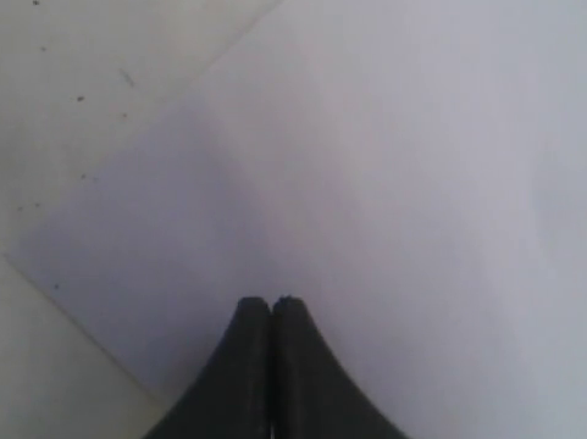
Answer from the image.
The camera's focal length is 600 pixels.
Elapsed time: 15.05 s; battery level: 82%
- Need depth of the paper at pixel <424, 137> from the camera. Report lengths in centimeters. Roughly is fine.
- 18 cm
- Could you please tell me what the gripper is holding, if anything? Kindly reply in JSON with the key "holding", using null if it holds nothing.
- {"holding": null}
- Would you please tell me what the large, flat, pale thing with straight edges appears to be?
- A sheet of paper
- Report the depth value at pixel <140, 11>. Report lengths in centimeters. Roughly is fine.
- 14 cm
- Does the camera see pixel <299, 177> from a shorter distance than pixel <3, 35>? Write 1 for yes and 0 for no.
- 0
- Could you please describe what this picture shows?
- A dark two-fingered gripper is seen above a plain, pale sheet of what looks like paper, which lies on a cream surface with dark specks.
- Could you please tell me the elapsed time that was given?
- The elapsed time is 15.05 s.
